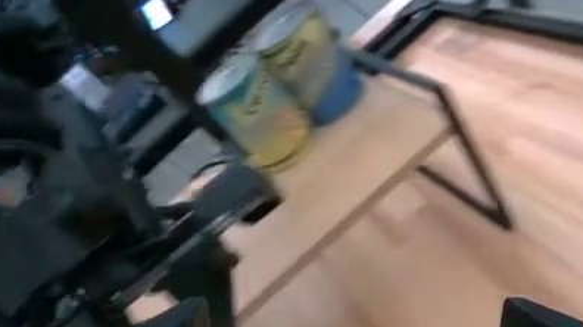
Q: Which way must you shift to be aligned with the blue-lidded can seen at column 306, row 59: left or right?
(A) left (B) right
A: A
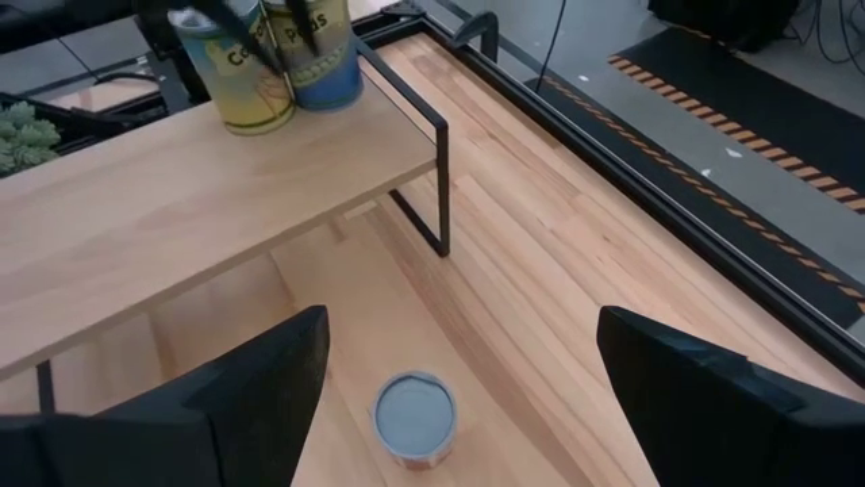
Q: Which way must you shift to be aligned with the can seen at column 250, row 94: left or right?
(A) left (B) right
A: A
